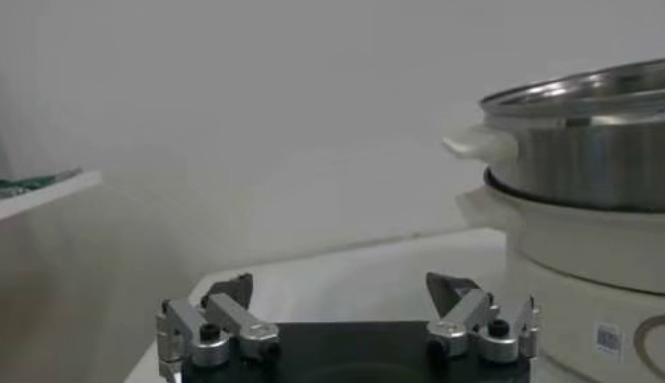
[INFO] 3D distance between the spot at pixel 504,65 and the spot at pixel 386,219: 11 inches.
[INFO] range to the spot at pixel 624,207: 11 inches.
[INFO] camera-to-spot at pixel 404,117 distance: 26 inches.
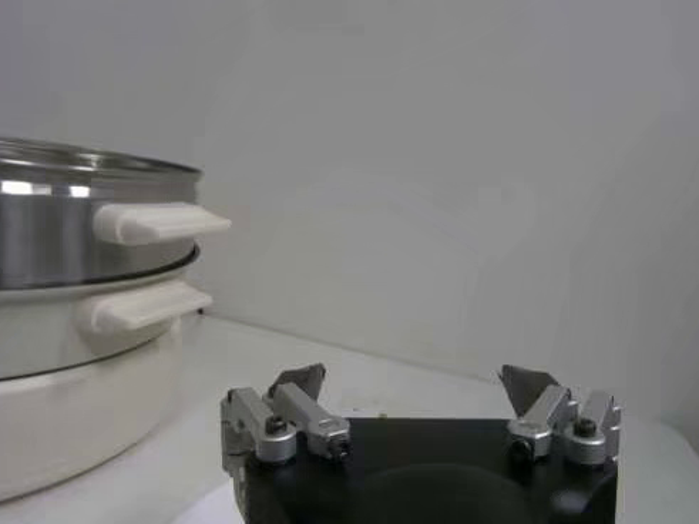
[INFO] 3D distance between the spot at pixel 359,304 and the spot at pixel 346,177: 7 inches.
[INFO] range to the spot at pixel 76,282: 12 inches.
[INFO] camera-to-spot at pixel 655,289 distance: 20 inches.
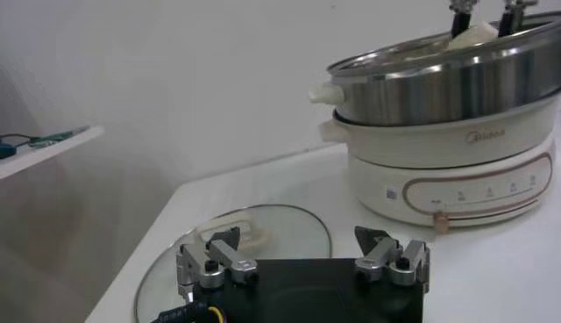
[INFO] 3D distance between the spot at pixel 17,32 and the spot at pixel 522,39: 37 inches.
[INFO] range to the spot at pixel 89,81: 27 inches.
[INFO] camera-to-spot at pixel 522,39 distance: 11 inches.
